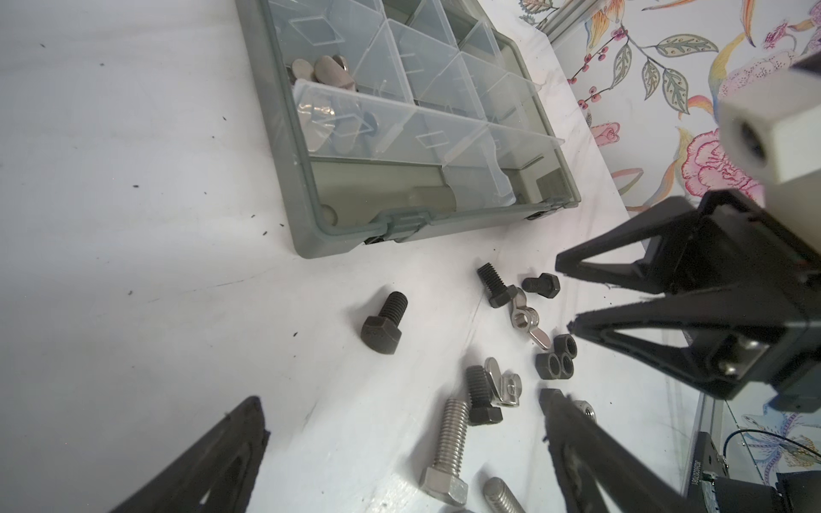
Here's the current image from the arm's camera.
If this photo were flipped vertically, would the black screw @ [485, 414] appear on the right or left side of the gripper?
right
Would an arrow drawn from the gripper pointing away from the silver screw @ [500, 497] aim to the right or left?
left
